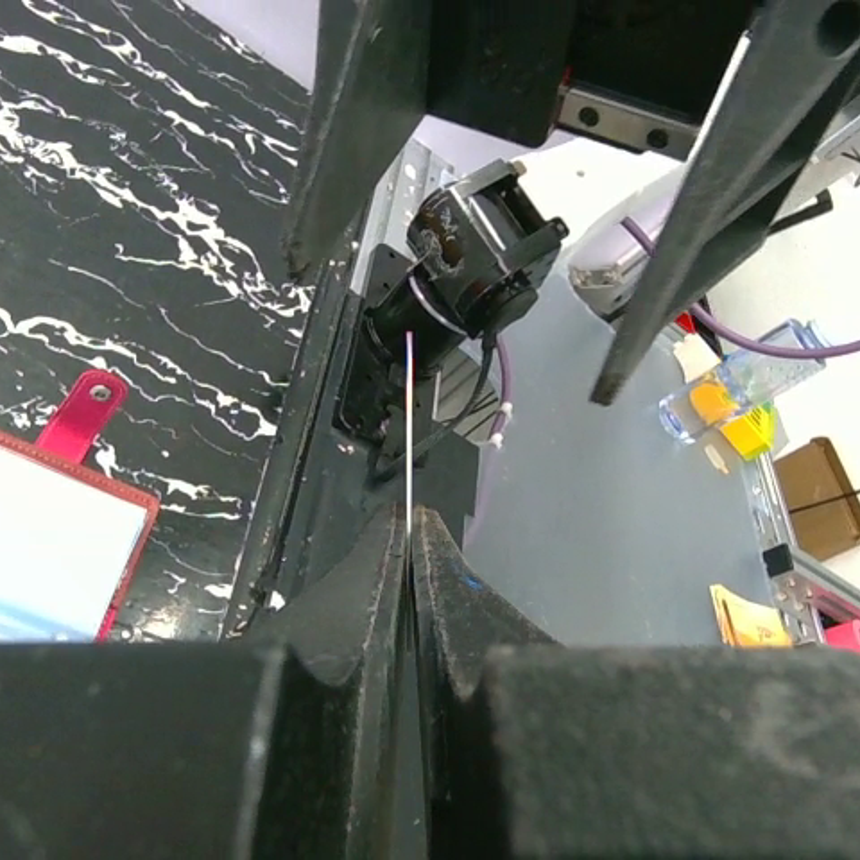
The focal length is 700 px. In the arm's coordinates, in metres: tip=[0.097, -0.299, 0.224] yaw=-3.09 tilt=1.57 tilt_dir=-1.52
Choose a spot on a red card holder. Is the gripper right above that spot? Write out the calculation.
Red card holder: at (90, 425)
Spot straight below the gripper: (111, 749)
Offset right in the image ~ -0.051 m
Offset up in the image ~ 0.142 m
Image right, in the arm's axes = (cos(yaw), sin(yaw)) = (cos(-3.09), sin(-3.09)) = (-0.999, -0.052)
Image up, in the arm's axes = (-sin(yaw), cos(yaw)) = (0.052, -0.999)
Move = offset right * image right + offset up * image up = -0.051 * (-0.999, -0.052) + 0.142 * (0.052, -0.999) = (0.058, -0.139) m
New position = tip + move = (0.097, -0.299) + (0.058, -0.139) = (0.155, -0.438) m
Length of the move = sqrt(0.058**2 + (-0.139)**2) = 0.151 m
Lined up (within 0.02 m)? 0.151 >= 0.02, so no
